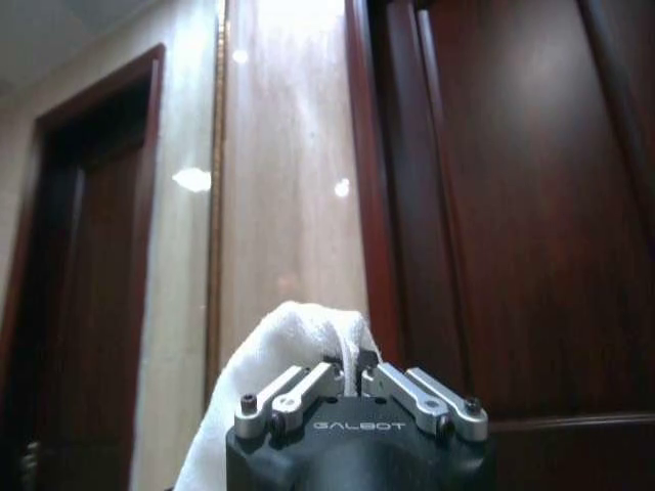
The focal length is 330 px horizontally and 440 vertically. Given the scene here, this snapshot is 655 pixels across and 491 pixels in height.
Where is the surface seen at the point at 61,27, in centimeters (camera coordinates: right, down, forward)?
(-119.3, -73.5, 144.8)

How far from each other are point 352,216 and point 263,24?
0.648 m

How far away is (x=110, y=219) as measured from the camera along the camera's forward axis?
133.1cm

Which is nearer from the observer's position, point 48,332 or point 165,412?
point 165,412

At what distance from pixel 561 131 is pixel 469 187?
22.8 centimetres

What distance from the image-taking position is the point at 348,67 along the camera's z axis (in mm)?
928

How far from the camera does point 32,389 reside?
124.8cm

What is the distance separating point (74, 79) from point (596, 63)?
1948 mm

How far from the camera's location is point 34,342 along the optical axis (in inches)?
50.44

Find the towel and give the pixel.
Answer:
(292, 347)

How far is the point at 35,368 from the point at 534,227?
173.8cm

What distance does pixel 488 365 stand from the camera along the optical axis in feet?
2.448

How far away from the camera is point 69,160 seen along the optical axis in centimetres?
150.1

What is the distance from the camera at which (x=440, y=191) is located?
87.9cm

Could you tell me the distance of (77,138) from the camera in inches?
57.77

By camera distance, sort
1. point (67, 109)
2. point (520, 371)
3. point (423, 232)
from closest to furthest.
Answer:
1. point (520, 371)
2. point (423, 232)
3. point (67, 109)

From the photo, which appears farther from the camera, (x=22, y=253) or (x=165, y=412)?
(x=22, y=253)

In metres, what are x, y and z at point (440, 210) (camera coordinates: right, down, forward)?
(0.283, -0.078, 0.869)
